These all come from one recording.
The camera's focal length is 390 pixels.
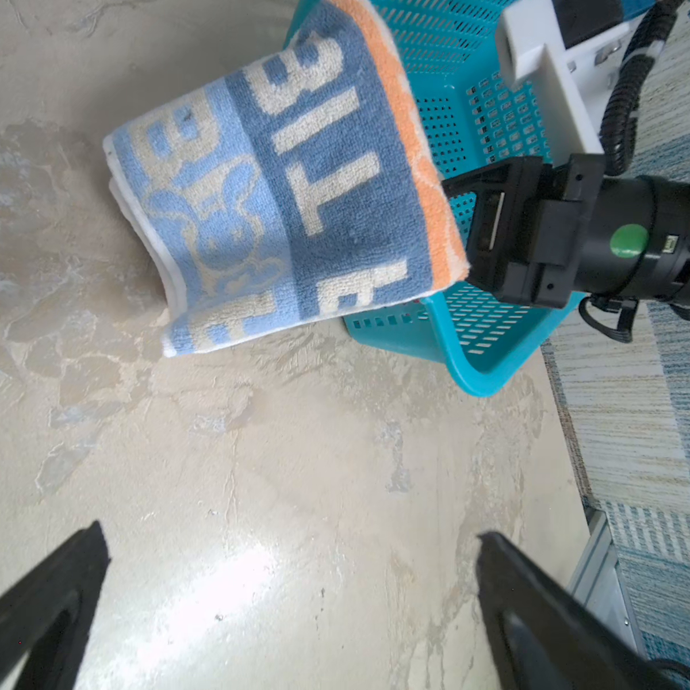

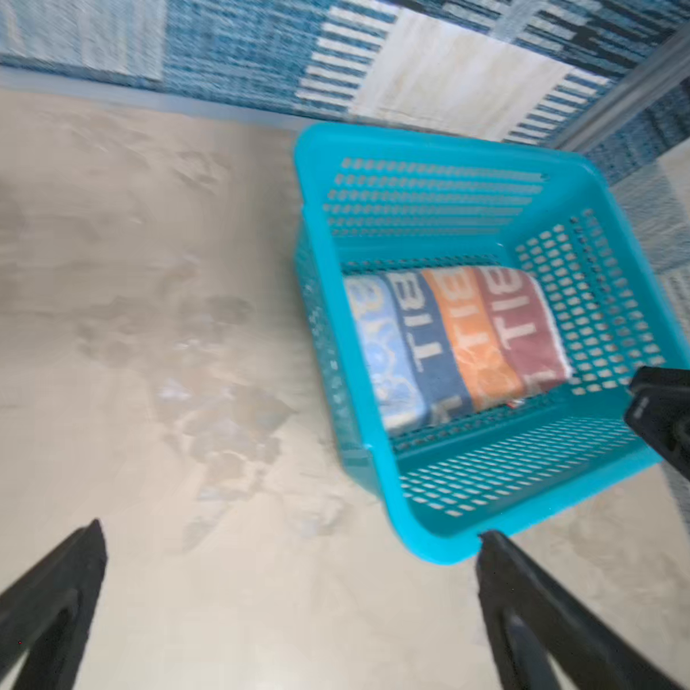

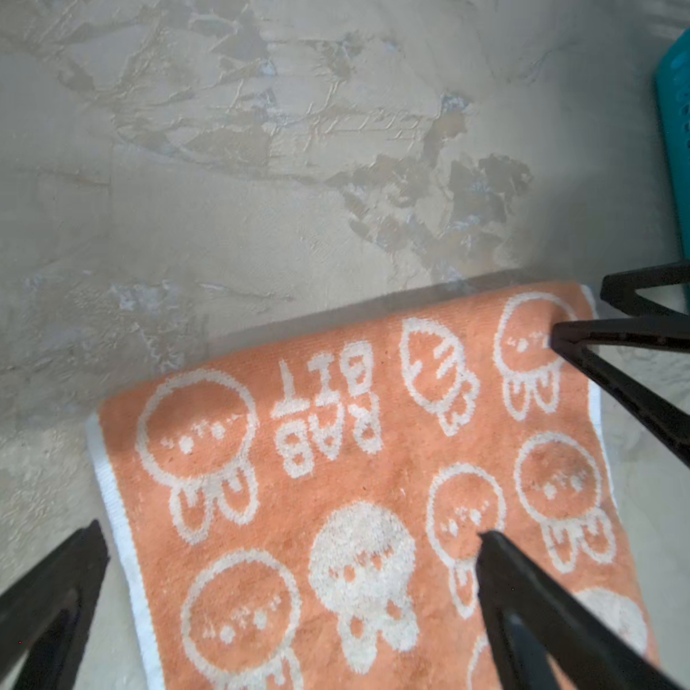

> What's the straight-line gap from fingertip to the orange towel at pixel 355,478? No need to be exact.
My estimate: 100 mm.
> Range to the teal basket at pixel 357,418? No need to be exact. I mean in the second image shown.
It's roughly 206 mm from the lens.
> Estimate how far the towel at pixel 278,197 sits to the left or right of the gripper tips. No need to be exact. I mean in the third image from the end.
It's 3 mm left.
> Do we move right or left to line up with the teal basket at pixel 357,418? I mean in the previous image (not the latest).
I'm going with right.
